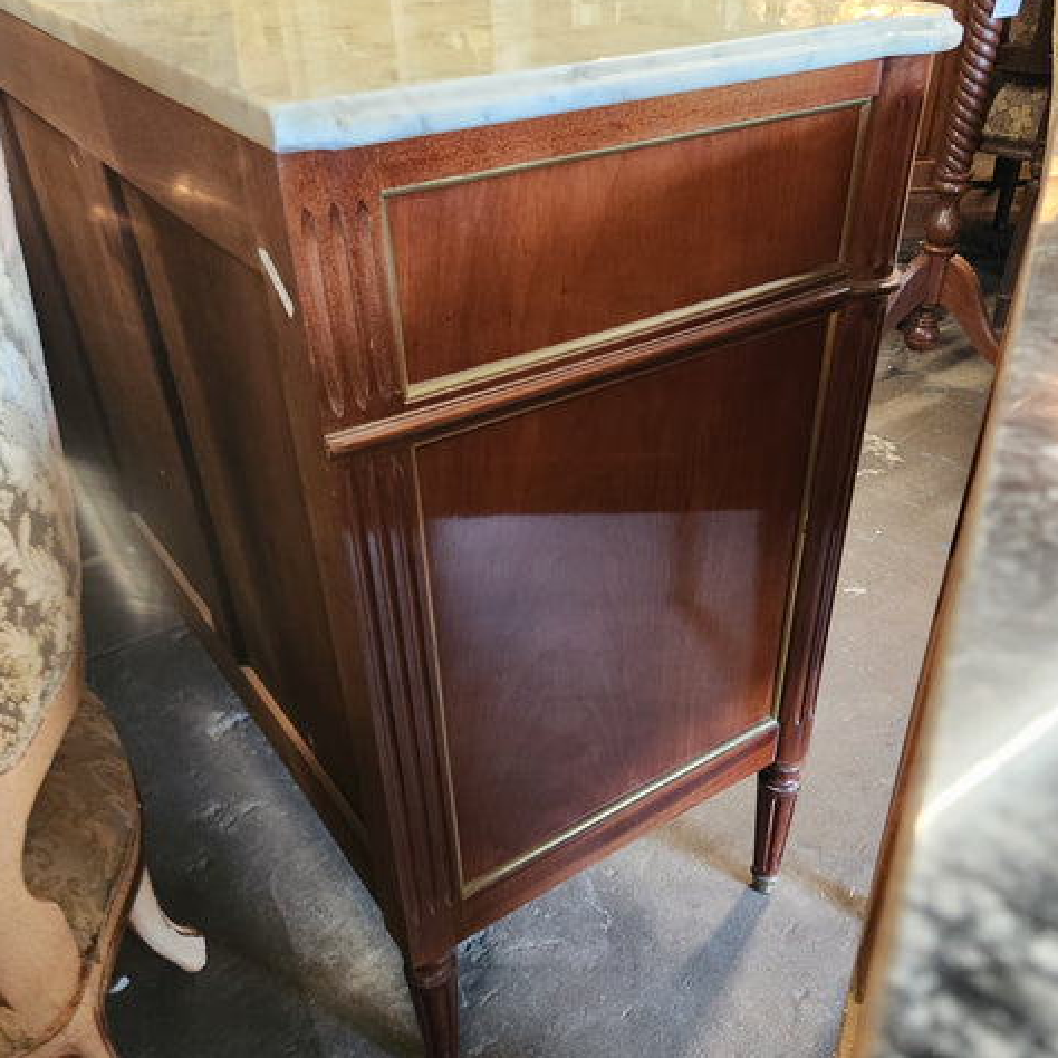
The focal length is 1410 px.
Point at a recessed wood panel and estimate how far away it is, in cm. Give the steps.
Pixel: (248, 469)
Edges: (137, 193), (356, 804)
Size in pixels = √((356 - 137)² + (804 - 193)²) = 649 px
Actual size ≈ 55.7 cm
Depth = focal length · actual size / size in pixels = 1410 · 55.7 / 649 = 121.0 cm
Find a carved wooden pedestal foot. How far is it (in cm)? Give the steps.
Pixel: (773, 820)
Edges: (762, 891), (782, 764)
Size in pixels = √((782 - 762)² + (891 - 764)²) = 129 px
Actual size ≈ 14.0 cm
Depth = focal length · actual size / size in pixels = 1410 · 14.0 / 129 = 153.0 cm
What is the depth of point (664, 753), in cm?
135.7
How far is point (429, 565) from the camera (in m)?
1.054
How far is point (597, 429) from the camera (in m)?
1.094
